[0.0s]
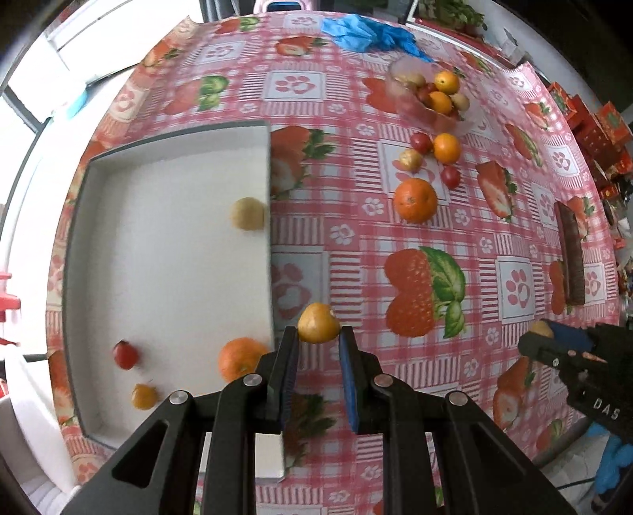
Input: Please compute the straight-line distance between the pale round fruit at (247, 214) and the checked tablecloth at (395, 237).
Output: 0.128 meters
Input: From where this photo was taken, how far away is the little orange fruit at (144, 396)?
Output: 0.146 meters
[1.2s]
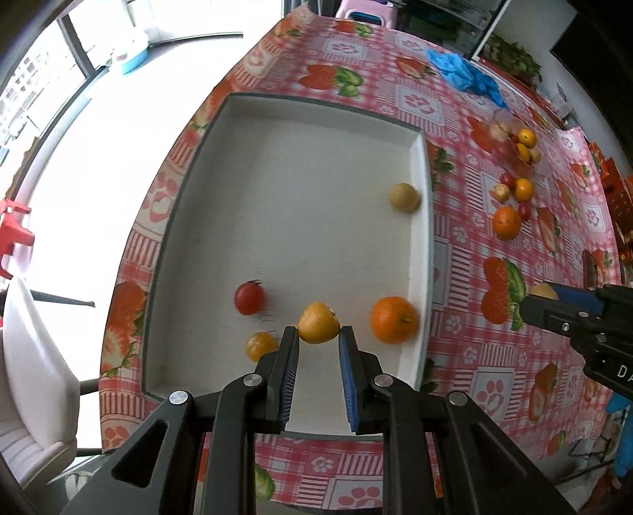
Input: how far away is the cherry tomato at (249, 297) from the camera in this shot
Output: 0.175 meters
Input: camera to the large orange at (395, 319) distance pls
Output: 0.175 meters
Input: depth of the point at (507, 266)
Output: 0.234 meters
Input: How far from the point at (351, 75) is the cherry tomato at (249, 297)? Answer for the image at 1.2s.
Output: 0.337 meters
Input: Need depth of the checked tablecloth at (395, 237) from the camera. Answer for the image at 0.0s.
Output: 0.211 meters
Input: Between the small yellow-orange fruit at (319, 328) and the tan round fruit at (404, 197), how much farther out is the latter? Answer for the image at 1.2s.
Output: 0.093 meters
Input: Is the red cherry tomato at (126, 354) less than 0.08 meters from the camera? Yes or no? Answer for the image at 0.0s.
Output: no
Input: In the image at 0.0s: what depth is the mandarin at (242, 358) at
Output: 0.151 meters
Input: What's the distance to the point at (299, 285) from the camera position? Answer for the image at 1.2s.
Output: 0.201 meters
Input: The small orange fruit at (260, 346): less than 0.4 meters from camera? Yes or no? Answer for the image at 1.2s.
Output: yes
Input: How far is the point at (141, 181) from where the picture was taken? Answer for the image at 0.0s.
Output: 0.194 meters
